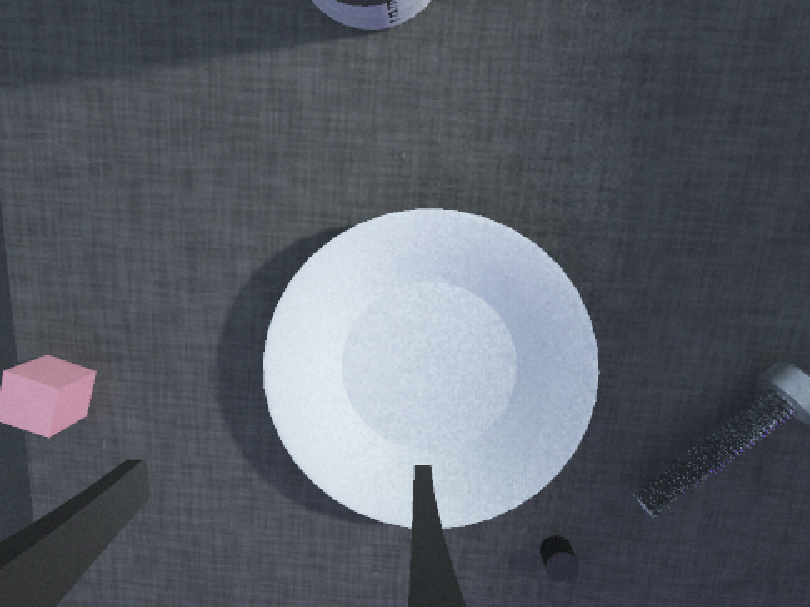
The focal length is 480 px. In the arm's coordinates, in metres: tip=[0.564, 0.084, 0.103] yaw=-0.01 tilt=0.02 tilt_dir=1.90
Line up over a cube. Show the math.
Cube: pixel (45, 396)
Going straight down, the gripper lands at: (358, 340)
Offset right in the picture ≈ -0.154 m
Offset up in the picture ≈ -0.025 m
Picture right, in the arm's axes = (cos(yaw), sin(yaw)) = (cos(-0.01), sin(-0.01)) = (1.000, -0.010)
Picture up, in the arm's axes = (-sin(yaw), cos(yaw)) = (0.010, 1.000)
Move = offset right × picture right + offset up × picture up = -0.154 × (1.000, -0.010) + (-0.025) × (0.010, 1.000) = (-0.154, -0.023) m
Goal = tip + move = (0.564, 0.084) + (-0.154, -0.023) = (0.410, 0.061) m
Distance to move = √((-0.154)² + (-0.023)²) = 0.156 m
Lined up before moving (within 0.02 m)? 0.156 ≥ 0.02, so no
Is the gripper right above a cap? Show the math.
Cap: pixel (559, 557)
Going straight down, the gripper lands at: (358, 340)
Offset right in the picture ≈ 0.109 m
Offset up in the picture ≈ -0.118 m
Picture right, in the arm's axes = (cos(yaw), sin(yaw)) = (cos(-0.01), sin(-0.01)) = (1.000, -0.010)
Picture up, in the arm's axes = (-sin(yaw), cos(yaw)) = (0.010, 1.000)
Move = offset right × picture right + offset up × picture up = 0.109 × (1.000, -0.010) + (-0.118) × (0.010, 1.000) = (0.108, -0.119) m
Goal = tip + move = (0.564, 0.084) + (0.108, -0.119) = (0.672, -0.035) m
Distance to move = √(0.108² + (-0.119)²) = 0.161 m
Lined up (within 0.02 m)? 0.161 ≥ 0.02, so no
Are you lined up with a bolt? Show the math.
Bolt: pixel (742, 431)
Going straight down, the gripper lands at: (358, 340)
Offset right in the picture ≈ 0.191 m
Offset up in the picture ≈ -0.039 m
Picture right, in the arm's axes = (cos(yaw), sin(yaw)) = (cos(-0.01), sin(-0.01)) = (1.000, -0.010)
Picture up, in the arm's axes = (-sin(yaw), cos(yaw)) = (0.010, 1.000)
Move = offset right × picture right + offset up × picture up = 0.191 × (1.000, -0.010) + (-0.039) × (0.010, 1.000) = (0.191, -0.041) m
Goal = tip + move = (0.564, 0.084) + (0.191, -0.041) = (0.755, 0.043) m
Distance to move = √(0.191² + (-0.041)²) = 0.195 m
Lined up (within 0.02 m)? 0.195 ≥ 0.02, so no
